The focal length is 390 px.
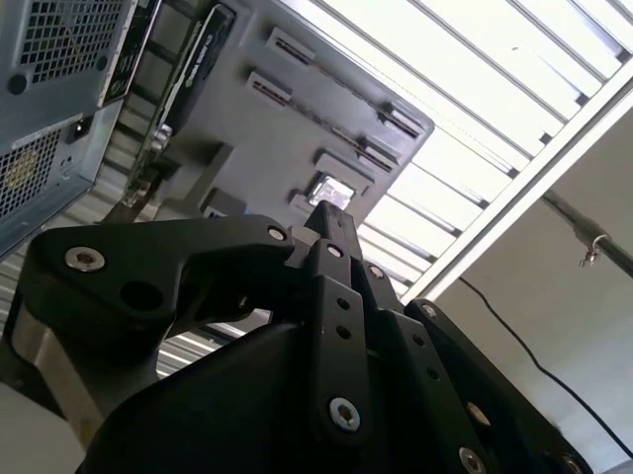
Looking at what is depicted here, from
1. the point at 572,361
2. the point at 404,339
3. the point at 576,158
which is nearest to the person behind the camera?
the point at 404,339

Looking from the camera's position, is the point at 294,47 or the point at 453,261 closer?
the point at 294,47

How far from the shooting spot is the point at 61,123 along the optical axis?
24.8 cm

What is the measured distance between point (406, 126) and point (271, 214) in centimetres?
15.3

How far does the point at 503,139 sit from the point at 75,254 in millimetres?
367

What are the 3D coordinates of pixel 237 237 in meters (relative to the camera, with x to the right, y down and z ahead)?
(-0.020, 0.000, 0.101)

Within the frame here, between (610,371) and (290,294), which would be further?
(610,371)

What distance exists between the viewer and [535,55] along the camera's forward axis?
0.317 m

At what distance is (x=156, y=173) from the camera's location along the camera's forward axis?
338 millimetres

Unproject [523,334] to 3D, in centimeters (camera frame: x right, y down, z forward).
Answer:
(71.1, 33.5, 132.7)

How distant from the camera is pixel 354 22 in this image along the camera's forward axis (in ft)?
1.004

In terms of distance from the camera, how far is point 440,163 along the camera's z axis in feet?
1.202

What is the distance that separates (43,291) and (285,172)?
1.010 feet

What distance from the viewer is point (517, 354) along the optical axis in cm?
151.5

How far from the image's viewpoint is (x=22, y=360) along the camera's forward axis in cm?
7.4

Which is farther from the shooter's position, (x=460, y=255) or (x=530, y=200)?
(x=460, y=255)

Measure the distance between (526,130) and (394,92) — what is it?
129 millimetres

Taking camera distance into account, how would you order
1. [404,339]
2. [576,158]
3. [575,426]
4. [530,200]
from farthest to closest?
[575,426] → [530,200] → [576,158] → [404,339]

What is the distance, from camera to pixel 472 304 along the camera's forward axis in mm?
1366

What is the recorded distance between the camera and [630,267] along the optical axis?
0.448 metres

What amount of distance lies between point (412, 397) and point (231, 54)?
308mm

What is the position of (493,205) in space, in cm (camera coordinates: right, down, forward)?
(17.7, -3.0, 38.8)

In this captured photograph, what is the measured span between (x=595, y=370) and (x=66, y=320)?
1.852 meters
